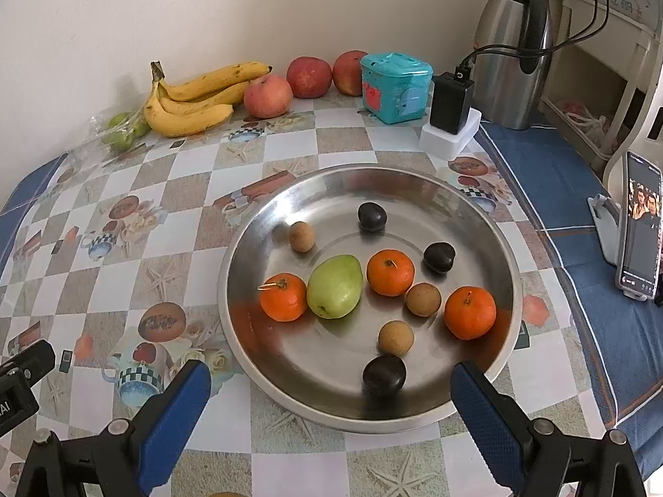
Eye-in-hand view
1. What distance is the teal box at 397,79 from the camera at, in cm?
31.3
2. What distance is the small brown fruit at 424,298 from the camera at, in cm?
21.7
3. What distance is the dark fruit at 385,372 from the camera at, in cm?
19.1
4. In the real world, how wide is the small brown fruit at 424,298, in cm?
2.6
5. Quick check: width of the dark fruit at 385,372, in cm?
3.2
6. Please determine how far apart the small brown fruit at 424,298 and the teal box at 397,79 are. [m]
0.279
